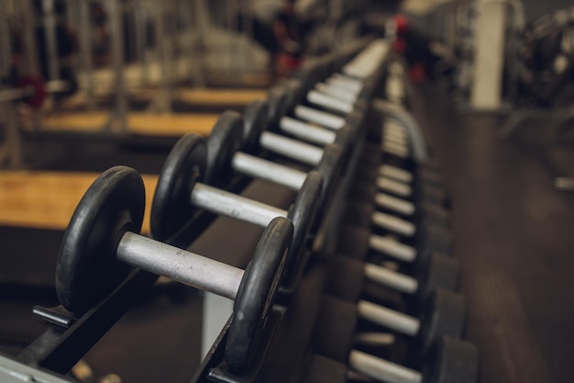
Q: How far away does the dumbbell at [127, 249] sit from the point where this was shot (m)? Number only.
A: 0.868
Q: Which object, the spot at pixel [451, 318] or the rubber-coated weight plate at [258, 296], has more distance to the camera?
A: spot at pixel [451, 318]
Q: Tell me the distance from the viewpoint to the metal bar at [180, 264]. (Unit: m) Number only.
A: 0.856
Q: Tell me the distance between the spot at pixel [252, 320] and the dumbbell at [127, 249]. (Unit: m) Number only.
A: 0.169
